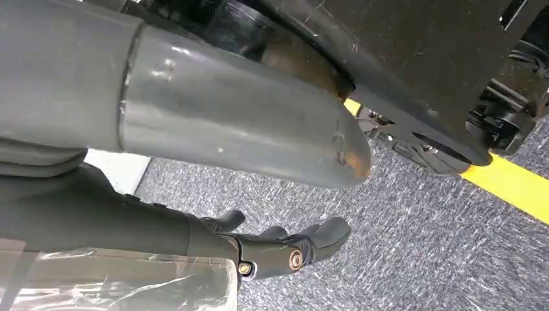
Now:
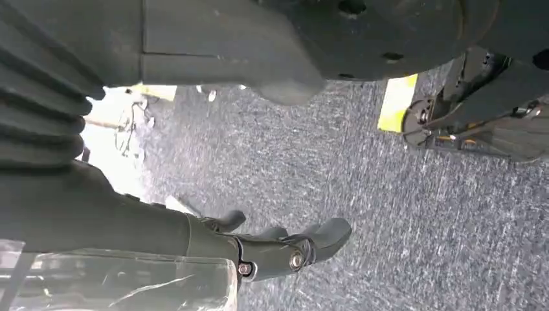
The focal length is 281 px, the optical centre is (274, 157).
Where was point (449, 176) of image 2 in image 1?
[378, 166]
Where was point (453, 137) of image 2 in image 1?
[390, 139]
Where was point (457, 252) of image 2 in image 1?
[360, 226]
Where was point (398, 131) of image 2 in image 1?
[354, 114]
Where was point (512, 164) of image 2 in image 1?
[425, 173]
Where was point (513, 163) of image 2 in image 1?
[426, 172]
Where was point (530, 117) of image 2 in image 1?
[431, 153]
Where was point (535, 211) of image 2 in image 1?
[425, 213]
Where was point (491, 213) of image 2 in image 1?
[396, 205]
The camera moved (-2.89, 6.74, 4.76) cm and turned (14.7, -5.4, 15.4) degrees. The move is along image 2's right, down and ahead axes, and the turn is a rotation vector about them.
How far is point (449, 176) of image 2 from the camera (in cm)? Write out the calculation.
In image 1: (378, 166)
Lens distortion: small
Without the rotation = (378, 166) rotated by (-14.7, 5.4, -15.4) degrees = (421, 207)
Disparity in y = 207 − 176 = 31 px
Pixels from centre = 207 − 157 = 50 px
Depth = (focal length × move down − pixels from centre × move ahead) ÷ disparity = (281 × 6.74 − 50 × 4.76) ÷ 31 = (1893.94 − 238) ÷ 31 = 1655.94 ÷ 31 = 53.4 cm
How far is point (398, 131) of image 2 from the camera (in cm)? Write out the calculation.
In image 1: (354, 114)
Lens distortion: small
Without the rotation = (354, 114) rotated by (-14.7, 5.4, -15.4) degrees = (377, 162)
Disparity in y = 162 − 131 = 31 px
Pixels from centre = 162 − 157 = 5 px
Depth = (focal length × move down − pixels from centre × move ahead) ÷ disparity = (281 × 6.74 − 5 × 4.76) ÷ 31 = (1893.94 − 23.8) ÷ 31 = 1870.14 ÷ 31 = 60.3 cm
